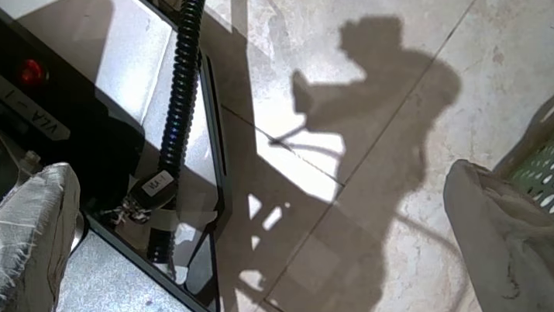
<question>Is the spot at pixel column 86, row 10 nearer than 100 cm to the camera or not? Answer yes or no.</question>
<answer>Yes</answer>
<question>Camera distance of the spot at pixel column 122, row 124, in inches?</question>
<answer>Roughly 19.0 in</answer>
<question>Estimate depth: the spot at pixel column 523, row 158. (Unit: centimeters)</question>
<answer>Roughly 70.1 cm</answer>
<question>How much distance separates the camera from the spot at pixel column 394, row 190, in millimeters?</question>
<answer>Roughly 726 mm</answer>
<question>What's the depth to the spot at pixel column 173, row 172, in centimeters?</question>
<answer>Roughly 46.9 cm</answer>
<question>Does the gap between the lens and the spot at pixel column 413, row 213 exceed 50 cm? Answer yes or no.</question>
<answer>Yes</answer>
